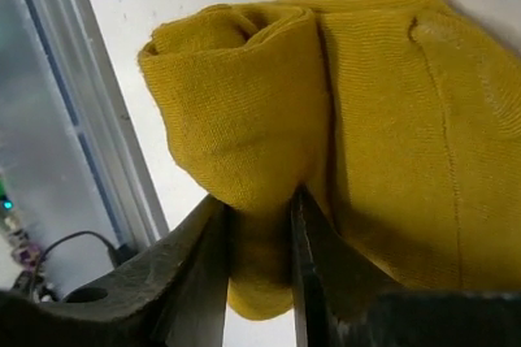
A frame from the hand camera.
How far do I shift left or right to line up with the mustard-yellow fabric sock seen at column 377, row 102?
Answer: Estimate: 2.8 cm right.
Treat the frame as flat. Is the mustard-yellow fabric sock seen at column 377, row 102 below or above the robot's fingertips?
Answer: The mustard-yellow fabric sock seen at column 377, row 102 appears above the robot's fingertips in the frame.
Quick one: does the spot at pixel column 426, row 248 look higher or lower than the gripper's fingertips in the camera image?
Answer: The spot at pixel column 426, row 248 is lower in the camera image.
